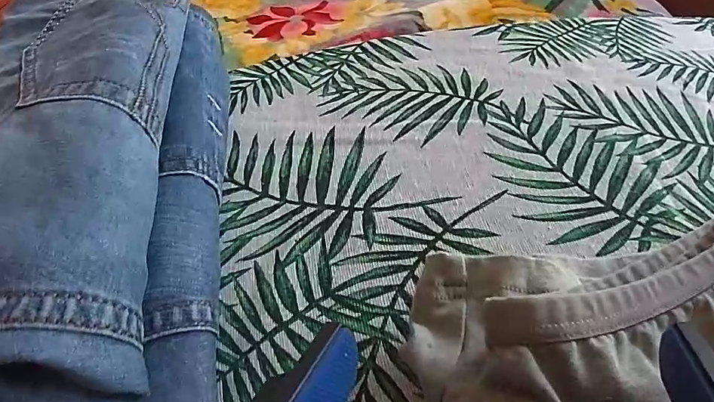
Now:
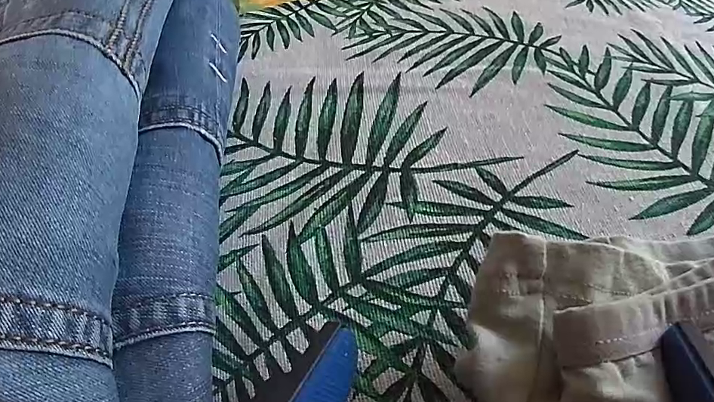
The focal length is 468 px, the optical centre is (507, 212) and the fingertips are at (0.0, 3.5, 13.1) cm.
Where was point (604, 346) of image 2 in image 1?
[517, 334]
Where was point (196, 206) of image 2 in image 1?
[202, 235]
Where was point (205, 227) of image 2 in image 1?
[210, 251]
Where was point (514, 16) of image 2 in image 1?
[463, 72]
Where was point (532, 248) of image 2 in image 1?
[454, 262]
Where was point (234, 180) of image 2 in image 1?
[230, 217]
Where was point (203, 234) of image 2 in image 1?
[208, 257]
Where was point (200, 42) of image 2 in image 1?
[199, 101]
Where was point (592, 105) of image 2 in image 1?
[524, 151]
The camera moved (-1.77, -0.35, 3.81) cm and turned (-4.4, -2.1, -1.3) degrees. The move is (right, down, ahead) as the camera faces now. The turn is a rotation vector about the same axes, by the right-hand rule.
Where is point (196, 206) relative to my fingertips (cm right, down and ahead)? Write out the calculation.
In image 1: (202, 235)
Lens distortion: too large to triangulate
Depth by eye ≈ 11.4 cm
Right of the camera ≈ -9.0 cm
Down from the camera ≈ -0.2 cm
From the fingertips = (right, down, depth) − fingertips = (-9.0, -0.2, 11.4) − (0.0, 3.5, 13.1) = (-9.0, -3.7, -1.7) cm
Between the fingers? no
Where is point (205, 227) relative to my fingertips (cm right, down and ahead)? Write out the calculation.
In image 1: (210, 251)
Lens distortion: too large to triangulate
Depth by eye ≈ 11.6 cm
Right of the camera ≈ -8.8 cm
Down from the camera ≈ 0.4 cm
From the fingertips = (right, down, depth) − fingertips = (-8.8, 0.4, 11.6) − (0.0, 3.5, 13.1) = (-8.8, -3.1, -1.5) cm
Between the fingers? no
